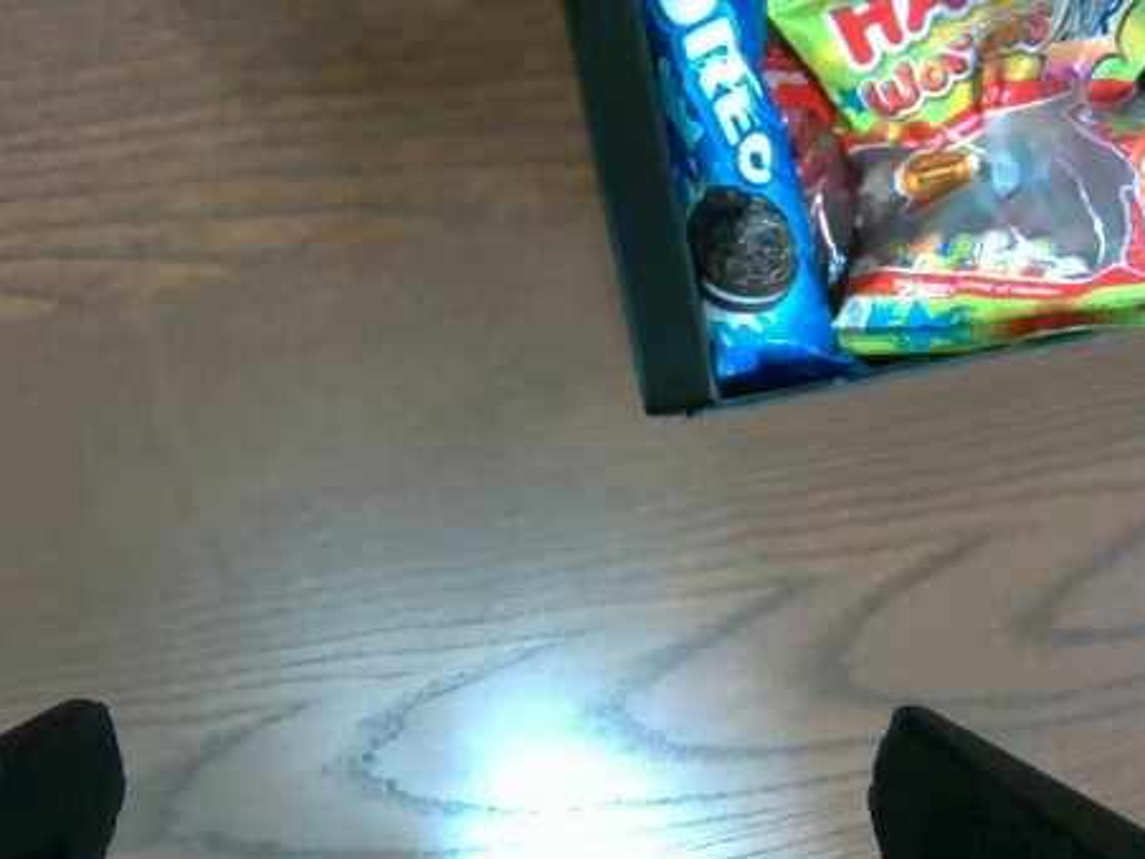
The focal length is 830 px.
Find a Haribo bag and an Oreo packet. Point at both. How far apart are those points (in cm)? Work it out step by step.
Haribo bag: pixel (1050, 226), depth ≈ 25.8 cm
Oreo packet: pixel (763, 290), depth ≈ 26.4 cm
Gap across the image ≈ 9.1 cm
Depth gap = 26.4 - 25.8 = 0.6 cm
Total distance = √(gap across the image² + depth gap²) = √(9.1² + 0.6²) = 9.1 cm
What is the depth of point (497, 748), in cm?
35.0
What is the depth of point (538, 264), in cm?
34.4
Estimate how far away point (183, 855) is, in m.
0.34
